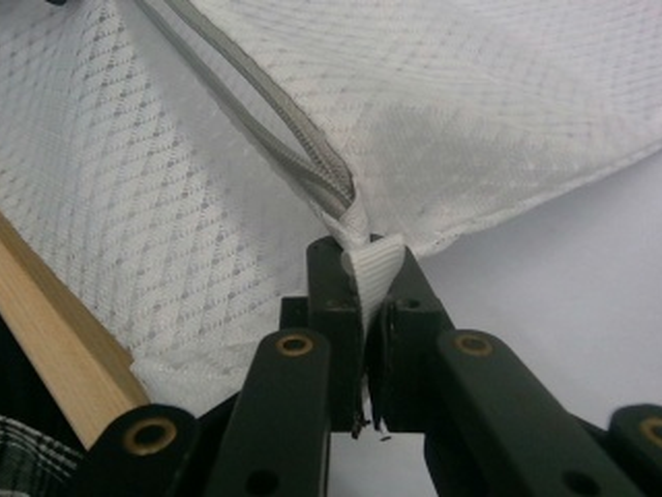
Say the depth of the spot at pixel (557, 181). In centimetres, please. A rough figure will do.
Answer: The estimated depth of the spot at pixel (557, 181) from the camera is 16 cm.
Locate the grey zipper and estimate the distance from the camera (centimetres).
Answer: (311, 137), 10 cm
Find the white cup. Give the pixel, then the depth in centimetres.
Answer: I can't answer that: there isn't a white cup in the photo.
